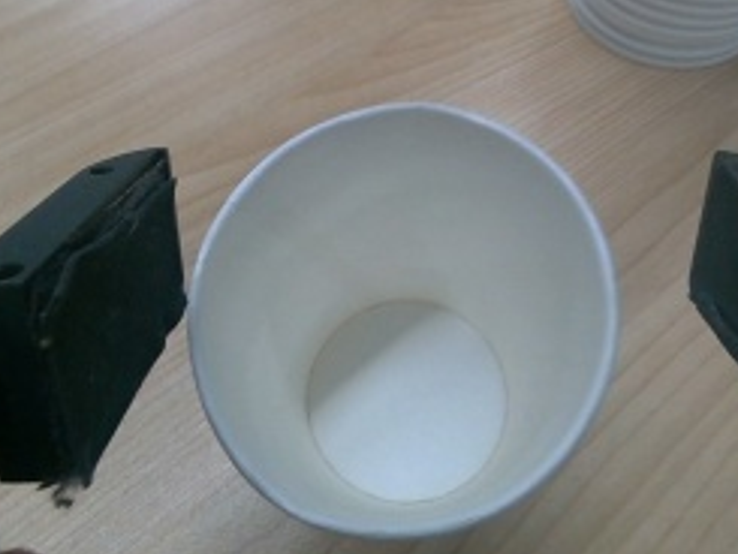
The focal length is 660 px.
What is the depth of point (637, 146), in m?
0.21
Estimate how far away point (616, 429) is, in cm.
17.1
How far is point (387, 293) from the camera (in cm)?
18.0
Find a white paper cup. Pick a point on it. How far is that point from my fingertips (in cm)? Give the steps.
Where the fingertips would meet: at (456, 207), depth ~ 11.2 cm
White paper cup: at (405, 317), depth ~ 18.3 cm
Forward = object depth - fingertip depth = 18.3 - 11.2 = 7.1 cm
Right of the fingertips ~ -0.8 cm
Down from the fingertips ~ 3.2 cm
Distance = sqrt(forward**2 + right**2 + down**2) = sqrt(7.1**2 + (-0.8)**2 + 3.2**2) = 7.8 cm
